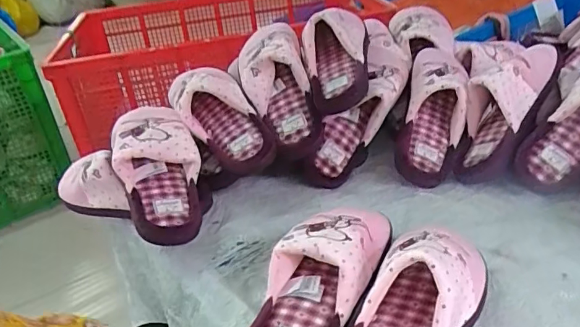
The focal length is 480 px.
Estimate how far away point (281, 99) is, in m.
0.644
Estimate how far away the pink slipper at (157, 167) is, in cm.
59.5
